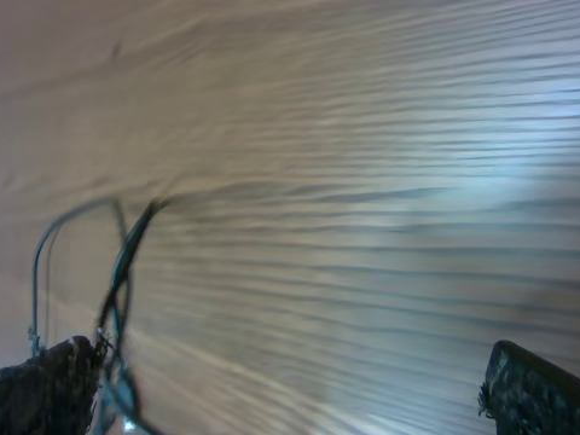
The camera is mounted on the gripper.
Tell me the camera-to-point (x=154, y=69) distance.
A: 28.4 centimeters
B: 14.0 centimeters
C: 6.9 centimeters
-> A
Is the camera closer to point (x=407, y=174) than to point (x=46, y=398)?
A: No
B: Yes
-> A
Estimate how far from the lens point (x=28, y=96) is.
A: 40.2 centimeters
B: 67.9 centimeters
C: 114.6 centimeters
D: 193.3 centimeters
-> A
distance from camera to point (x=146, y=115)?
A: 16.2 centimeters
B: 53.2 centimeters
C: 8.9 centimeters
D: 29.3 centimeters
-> D
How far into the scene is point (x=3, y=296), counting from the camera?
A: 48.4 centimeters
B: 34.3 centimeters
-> A
